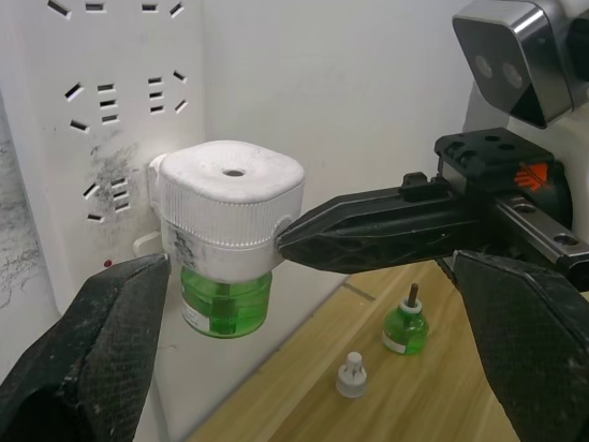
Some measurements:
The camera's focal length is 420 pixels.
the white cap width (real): 1 inch
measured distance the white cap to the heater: 11 inches
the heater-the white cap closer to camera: the heater
